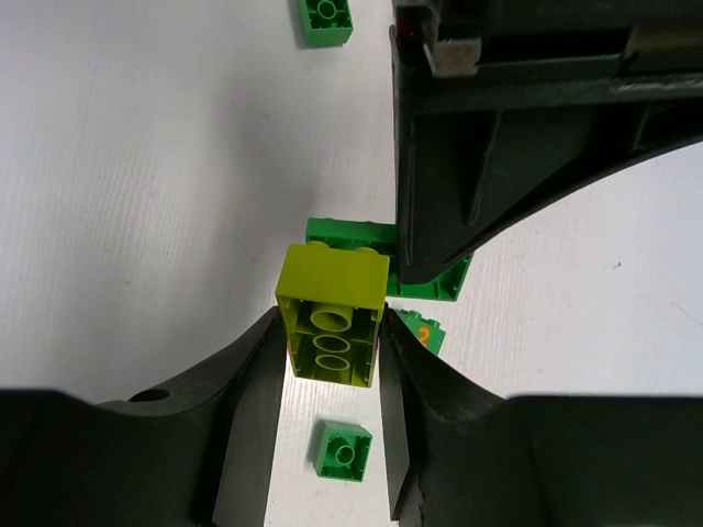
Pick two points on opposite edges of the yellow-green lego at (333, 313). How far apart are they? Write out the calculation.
True size ~ 3.0 cm
Opposite edges: (279, 305), (380, 320)
Apparent size = sqrt((380 - 279)**2 + (320 - 305)**2) = 102 px
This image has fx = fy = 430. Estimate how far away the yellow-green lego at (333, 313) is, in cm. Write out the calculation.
Distance from the camera = focal length * true size / apparent size = 430 * 3.0 / 102 = 12.6 cm
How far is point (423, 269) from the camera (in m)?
0.154
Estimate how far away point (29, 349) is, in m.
0.254
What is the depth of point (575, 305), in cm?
37.2
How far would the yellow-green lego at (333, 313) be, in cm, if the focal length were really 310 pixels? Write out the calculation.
Distance from the camera = focal length * true size / apparent size = 310 * 3.0 / 102 = 9.1 cm
